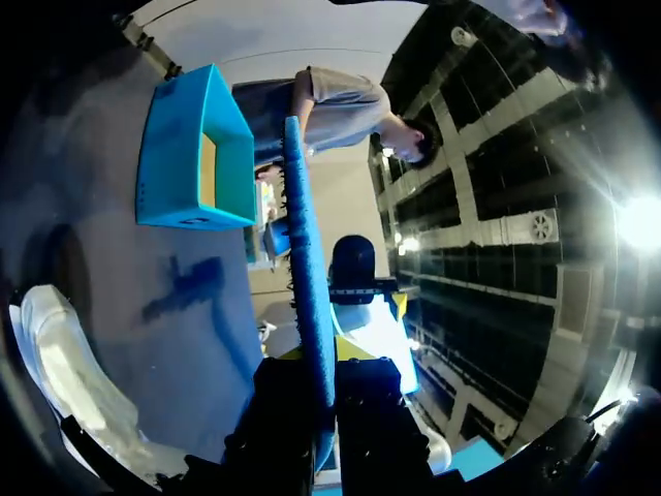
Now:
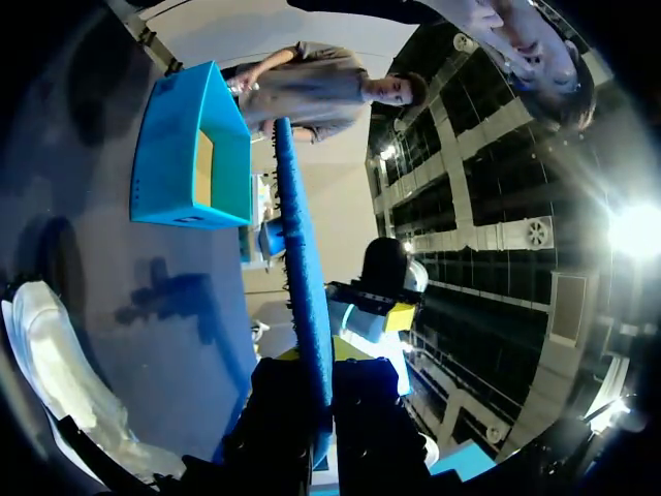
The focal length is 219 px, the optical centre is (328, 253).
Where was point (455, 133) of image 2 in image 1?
[457, 128]
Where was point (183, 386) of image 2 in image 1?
[191, 387]
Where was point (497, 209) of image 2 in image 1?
[501, 203]
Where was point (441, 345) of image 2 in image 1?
[448, 342]
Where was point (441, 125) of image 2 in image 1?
[442, 120]
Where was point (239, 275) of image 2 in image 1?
[245, 275]
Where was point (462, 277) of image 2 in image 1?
[467, 273]
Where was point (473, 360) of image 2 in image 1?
[480, 355]
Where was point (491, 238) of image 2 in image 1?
[495, 232]
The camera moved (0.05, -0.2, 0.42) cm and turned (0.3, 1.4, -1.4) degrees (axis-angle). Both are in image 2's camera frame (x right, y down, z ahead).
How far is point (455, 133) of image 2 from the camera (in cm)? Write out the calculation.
In image 1: (457, 128)
Lens distortion: too large to triangulate
Depth by eye: about 353.9 cm
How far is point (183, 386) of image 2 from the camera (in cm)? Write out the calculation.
In image 1: (191, 387)
Lens distortion: too large to triangulate
Depth by eye: about 32.6 cm
